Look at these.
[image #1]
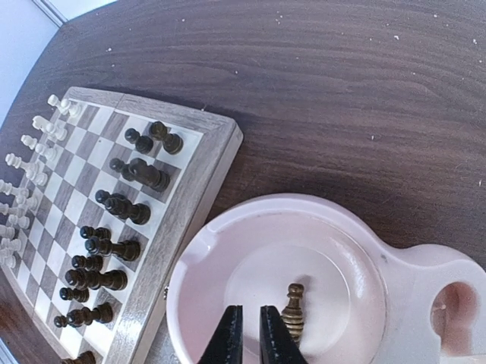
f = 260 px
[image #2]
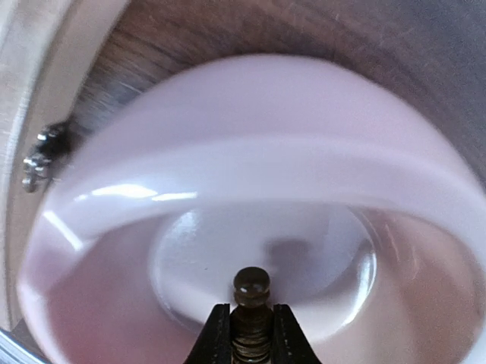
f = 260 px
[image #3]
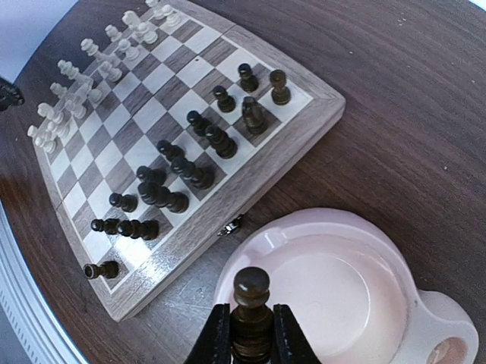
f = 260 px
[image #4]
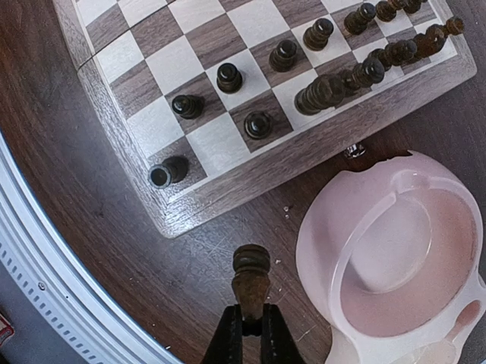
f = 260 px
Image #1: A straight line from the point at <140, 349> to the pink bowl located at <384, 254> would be 0.193 m long.
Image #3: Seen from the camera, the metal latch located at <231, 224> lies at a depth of 0.203 m.
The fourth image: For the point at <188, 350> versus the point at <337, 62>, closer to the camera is the point at <337, 62>.
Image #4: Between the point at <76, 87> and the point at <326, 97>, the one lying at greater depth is the point at <76, 87>.
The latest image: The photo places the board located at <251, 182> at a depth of 0.162 m.
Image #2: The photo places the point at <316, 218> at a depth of 0.081 m.
